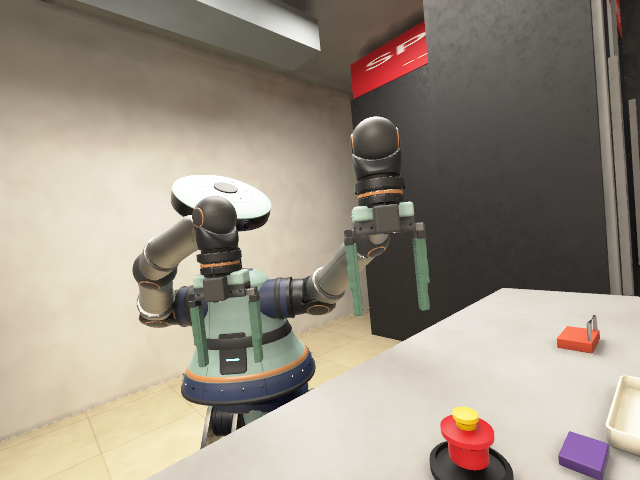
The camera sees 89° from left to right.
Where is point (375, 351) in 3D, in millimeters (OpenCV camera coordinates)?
(549, 1102, 3200)

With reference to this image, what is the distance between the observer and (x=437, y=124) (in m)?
1.80

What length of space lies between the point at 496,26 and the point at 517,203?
0.85 m

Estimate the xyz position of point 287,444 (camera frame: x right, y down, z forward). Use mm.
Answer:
(-47, 297, 470)

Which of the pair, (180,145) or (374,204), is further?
(180,145)

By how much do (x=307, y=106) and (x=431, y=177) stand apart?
6.893ft

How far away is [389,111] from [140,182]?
2.46 m

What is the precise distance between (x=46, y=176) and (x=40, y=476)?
6.533 ft

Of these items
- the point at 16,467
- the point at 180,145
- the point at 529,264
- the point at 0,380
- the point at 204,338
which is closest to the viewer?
the point at 204,338

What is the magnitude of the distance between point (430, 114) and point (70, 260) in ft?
10.70

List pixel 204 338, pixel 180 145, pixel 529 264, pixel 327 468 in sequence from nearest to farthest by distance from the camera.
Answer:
pixel 327 468
pixel 204 338
pixel 529 264
pixel 180 145

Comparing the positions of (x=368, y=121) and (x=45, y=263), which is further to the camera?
(x=45, y=263)

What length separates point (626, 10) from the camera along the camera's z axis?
197.0 cm

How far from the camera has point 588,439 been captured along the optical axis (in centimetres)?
40.5

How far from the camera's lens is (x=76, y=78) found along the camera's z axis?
2.61m

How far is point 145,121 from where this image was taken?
9.640 feet

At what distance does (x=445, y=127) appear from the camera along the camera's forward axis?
176.9cm

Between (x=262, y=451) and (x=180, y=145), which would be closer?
(x=262, y=451)

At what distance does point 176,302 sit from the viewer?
0.89m

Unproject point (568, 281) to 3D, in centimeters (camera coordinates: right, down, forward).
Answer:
(109.6, 18.3, 142.8)

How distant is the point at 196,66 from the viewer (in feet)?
10.75

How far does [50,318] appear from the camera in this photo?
8.011 ft

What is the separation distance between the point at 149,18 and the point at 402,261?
9.395 feet
